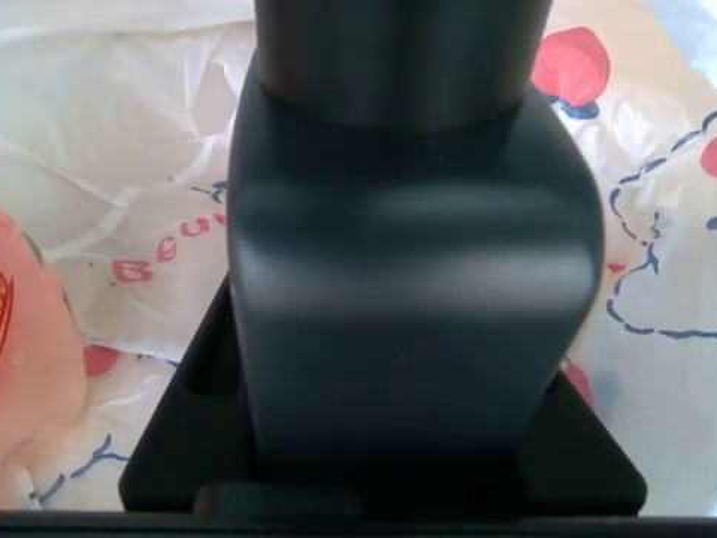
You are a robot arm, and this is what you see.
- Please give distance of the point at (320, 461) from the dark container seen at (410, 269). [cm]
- 3.6cm
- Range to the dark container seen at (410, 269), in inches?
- Somewhere near 2.0in.
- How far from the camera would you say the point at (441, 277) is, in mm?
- I'd estimate 51mm.
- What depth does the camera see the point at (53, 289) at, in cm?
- Approximately 12.5cm.
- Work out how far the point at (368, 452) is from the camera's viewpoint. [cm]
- 7.0cm.
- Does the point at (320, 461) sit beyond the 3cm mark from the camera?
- Yes.
